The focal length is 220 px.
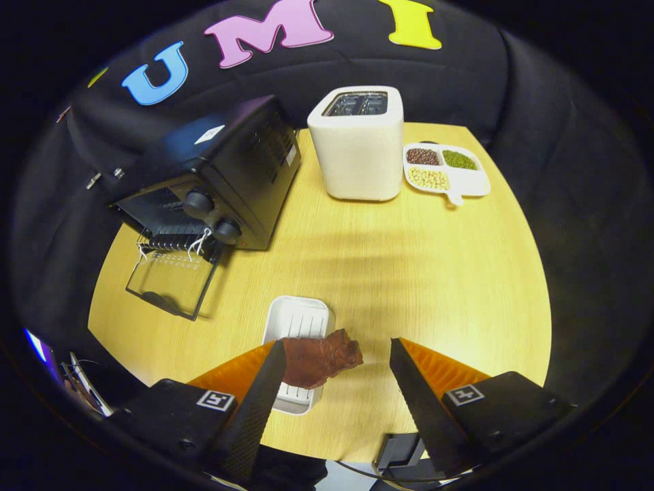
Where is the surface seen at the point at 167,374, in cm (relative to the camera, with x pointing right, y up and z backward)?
(-29.3, -26.1, -25.7)

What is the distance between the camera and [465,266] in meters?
0.25

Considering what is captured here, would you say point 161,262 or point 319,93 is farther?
point 319,93

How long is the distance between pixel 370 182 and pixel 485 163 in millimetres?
271

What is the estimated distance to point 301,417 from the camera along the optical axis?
19.2cm

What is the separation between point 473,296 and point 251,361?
9.96 inches

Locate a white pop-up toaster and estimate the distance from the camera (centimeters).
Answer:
(357, 146), 25.4 centimeters

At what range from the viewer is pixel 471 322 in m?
0.21

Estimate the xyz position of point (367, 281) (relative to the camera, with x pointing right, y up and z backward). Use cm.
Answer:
(5.1, -5.2, -27.4)

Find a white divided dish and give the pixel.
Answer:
[470, 183]

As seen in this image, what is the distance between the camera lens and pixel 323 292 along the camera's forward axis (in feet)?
0.92

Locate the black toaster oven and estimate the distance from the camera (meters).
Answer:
(218, 171), 0.213 meters

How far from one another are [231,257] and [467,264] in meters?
0.36

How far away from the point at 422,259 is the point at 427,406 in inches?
9.08

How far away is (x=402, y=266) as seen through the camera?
27.3cm

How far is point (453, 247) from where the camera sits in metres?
0.27

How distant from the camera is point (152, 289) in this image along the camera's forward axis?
1.203ft

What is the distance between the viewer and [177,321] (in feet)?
1.03

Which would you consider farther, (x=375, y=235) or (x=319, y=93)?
(x=319, y=93)

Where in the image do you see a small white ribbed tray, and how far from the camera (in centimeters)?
(296, 320), 26.5 centimeters

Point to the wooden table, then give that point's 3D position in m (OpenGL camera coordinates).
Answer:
[436,273], at (0.138, -0.039, -0.256)

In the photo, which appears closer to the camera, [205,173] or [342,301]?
[205,173]
